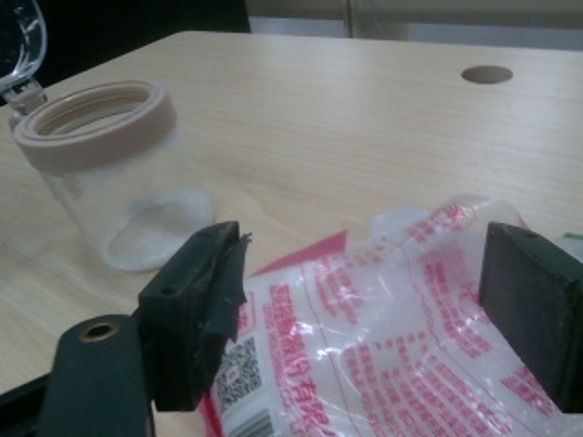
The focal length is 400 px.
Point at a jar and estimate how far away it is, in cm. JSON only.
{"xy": [101, 141], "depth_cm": 18.9}
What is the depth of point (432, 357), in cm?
14.3
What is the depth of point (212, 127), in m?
0.393
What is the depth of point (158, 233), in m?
0.234
